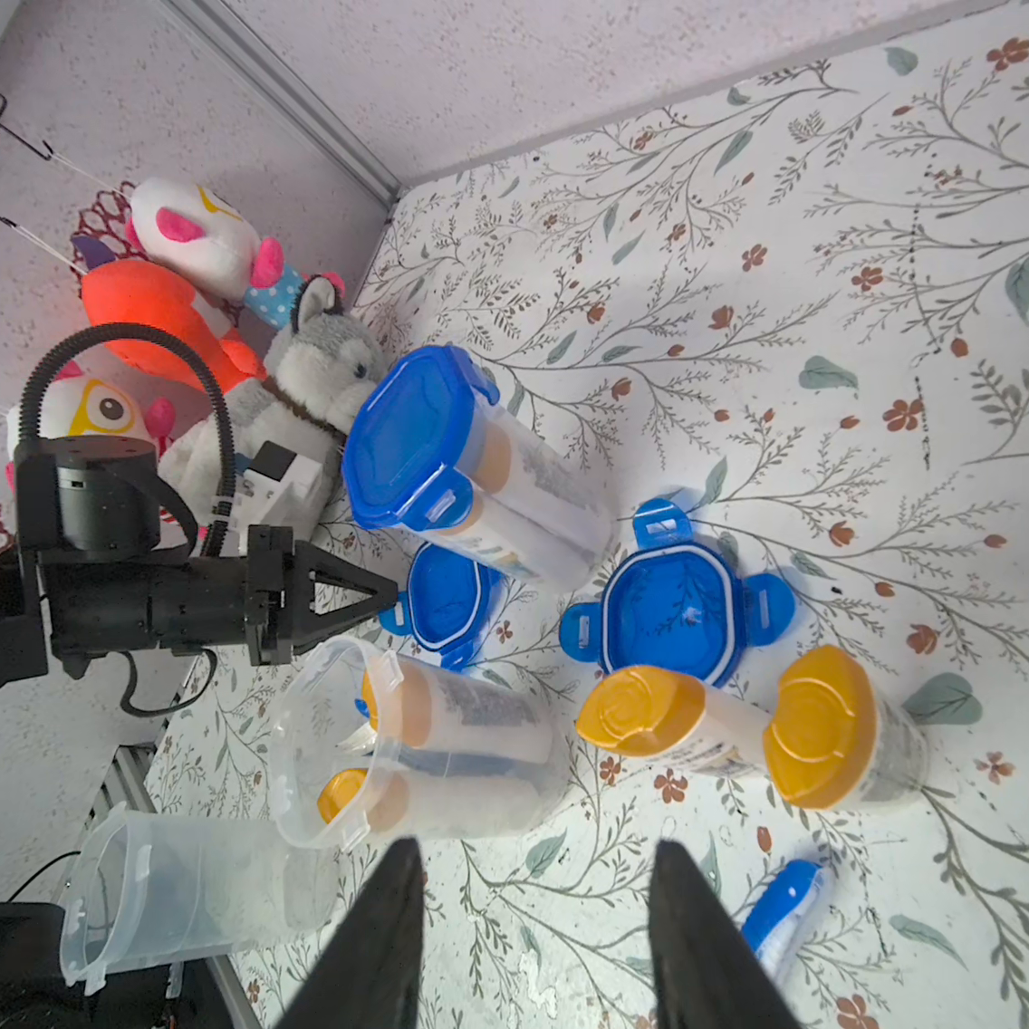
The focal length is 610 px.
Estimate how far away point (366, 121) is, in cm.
71.6
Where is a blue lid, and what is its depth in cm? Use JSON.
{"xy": [412, 427], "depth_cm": 28.2}
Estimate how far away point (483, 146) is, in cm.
67.5
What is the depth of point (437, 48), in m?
0.580
